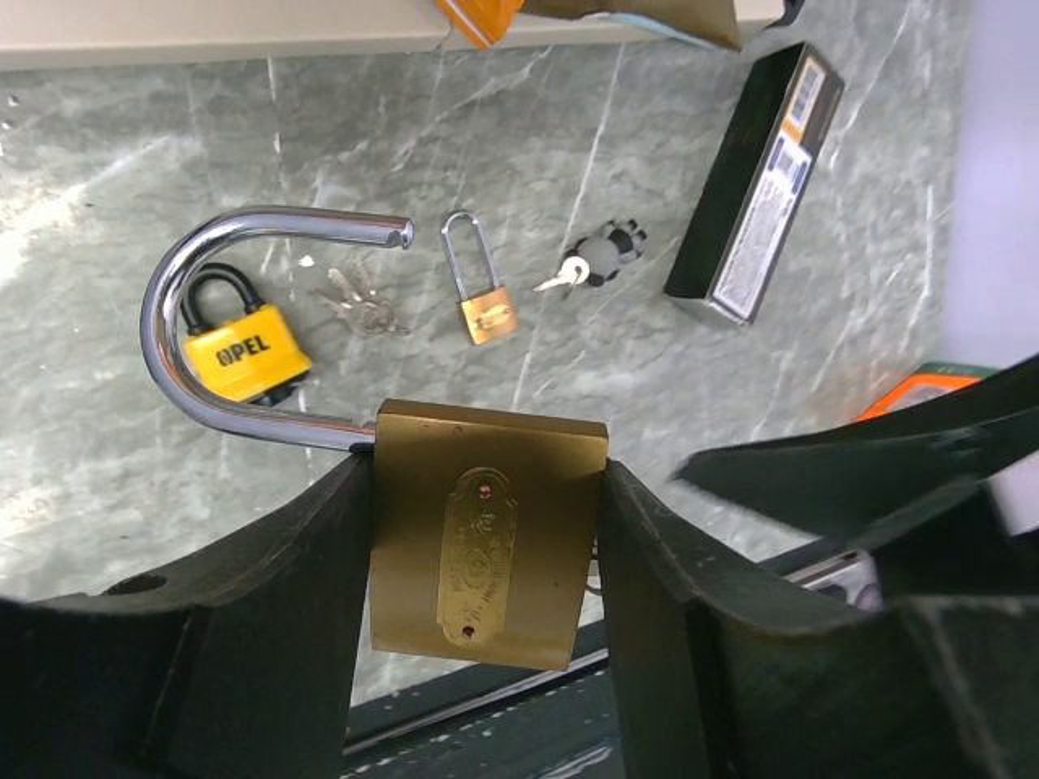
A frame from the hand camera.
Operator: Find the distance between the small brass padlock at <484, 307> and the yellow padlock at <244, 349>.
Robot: 13.1 centimeters
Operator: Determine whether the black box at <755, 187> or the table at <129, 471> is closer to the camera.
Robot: the table
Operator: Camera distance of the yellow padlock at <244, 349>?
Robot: 28.5 centimeters
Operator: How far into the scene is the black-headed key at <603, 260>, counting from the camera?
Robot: 38.0 centimeters
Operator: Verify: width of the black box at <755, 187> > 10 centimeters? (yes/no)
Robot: no
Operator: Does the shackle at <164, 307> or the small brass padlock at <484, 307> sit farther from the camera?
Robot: the small brass padlock
